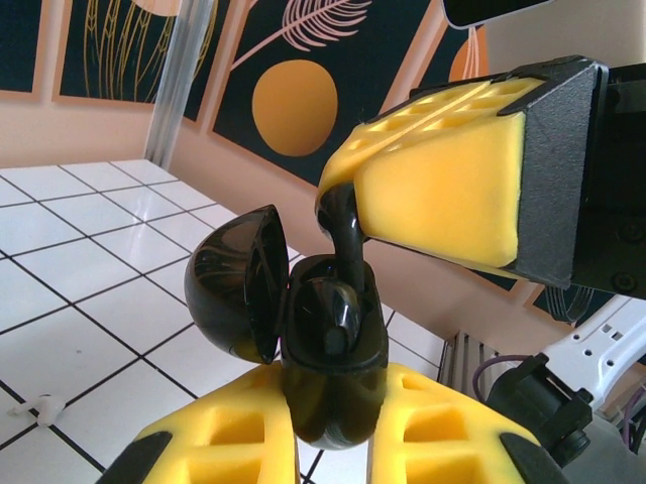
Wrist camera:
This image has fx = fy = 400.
the spot at [59, 317] distance from lens: 40.0 cm
depth at the spot at [216, 204]: 79.0 cm
range the spot at [528, 275] to the spot at [43, 75]: 72.4 cm
the spot at [156, 172] vs the spot at [415, 242] nearer: The spot at [415, 242]
distance camera to the spot at [290, 294]: 8.3 cm
measured depth of the spot at [528, 275]: 9.5 cm
